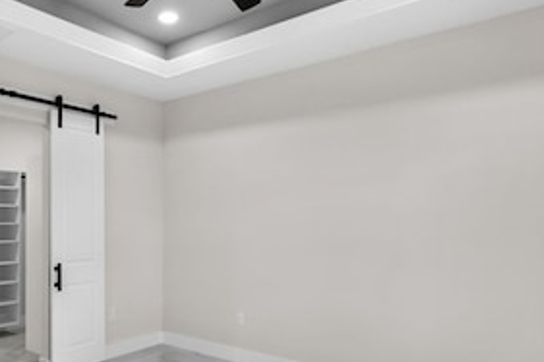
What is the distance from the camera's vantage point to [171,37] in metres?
4.58

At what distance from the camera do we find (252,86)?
15.6 ft

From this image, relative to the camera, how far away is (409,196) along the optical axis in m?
3.94

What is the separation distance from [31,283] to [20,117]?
1702 mm

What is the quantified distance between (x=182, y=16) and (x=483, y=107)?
2.42m

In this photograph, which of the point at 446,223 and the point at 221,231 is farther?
the point at 221,231

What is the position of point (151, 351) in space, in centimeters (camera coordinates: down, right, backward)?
(185, -133, -478)

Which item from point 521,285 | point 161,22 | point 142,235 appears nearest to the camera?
point 521,285

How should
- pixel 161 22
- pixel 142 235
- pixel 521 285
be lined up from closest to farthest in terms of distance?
1. pixel 521 285
2. pixel 161 22
3. pixel 142 235

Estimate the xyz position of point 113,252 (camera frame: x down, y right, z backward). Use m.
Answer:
(0.75, -1.68, -4.58)

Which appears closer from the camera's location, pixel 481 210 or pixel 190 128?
pixel 481 210

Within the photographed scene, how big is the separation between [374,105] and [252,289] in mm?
1971

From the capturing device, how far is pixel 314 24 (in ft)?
12.4

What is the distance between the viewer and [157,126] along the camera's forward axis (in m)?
5.26

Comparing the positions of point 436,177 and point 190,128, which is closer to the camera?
point 436,177

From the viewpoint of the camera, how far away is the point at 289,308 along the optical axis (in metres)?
4.35

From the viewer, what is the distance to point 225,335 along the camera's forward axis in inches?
184

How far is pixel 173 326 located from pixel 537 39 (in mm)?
4006

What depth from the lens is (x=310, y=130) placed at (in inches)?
173

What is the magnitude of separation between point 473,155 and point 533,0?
1.01 meters

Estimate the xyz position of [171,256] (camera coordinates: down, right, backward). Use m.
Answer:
(0.86, -1.18, -5.12)

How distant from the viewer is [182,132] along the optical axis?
5.15 m

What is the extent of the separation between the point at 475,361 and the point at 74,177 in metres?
3.54
